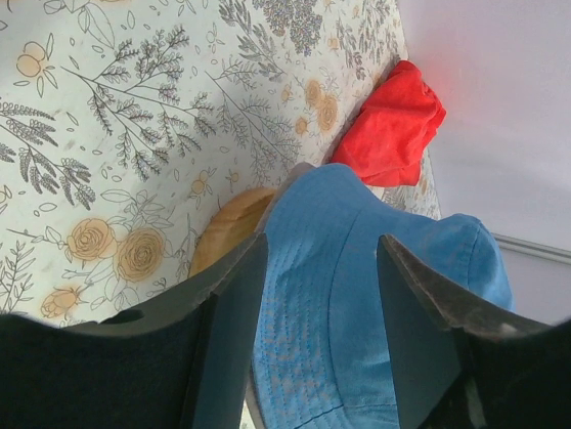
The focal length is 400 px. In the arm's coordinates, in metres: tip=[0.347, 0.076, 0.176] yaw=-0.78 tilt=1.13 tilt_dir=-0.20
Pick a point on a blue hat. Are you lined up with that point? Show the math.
Blue hat: at (321, 370)
Where the gripper would land if it went straight down: (68, 170)
Offset right in the picture ≈ 0.047 m
Offset up in the picture ≈ -0.119 m
Picture right, in the arm's axes = (cos(yaw), sin(yaw)) = (cos(-0.78), sin(-0.78)) = (0.711, -0.703)
Picture up, in the arm's axes = (-sin(yaw), cos(yaw)) = (0.703, 0.711)
Move = offset right × picture right + offset up × picture up = 0.047 × (0.711, -0.703) + (-0.119) × (0.703, 0.711) = (-0.050, -0.118) m
Goal = tip + move = (0.347, 0.076) + (-0.050, -0.118) = (0.297, -0.042) m
Length of the move = √((-0.050)² + (-0.118)²) = 0.128 m
Lined up (within 0.02 m)? 0.128 ≥ 0.02, so no
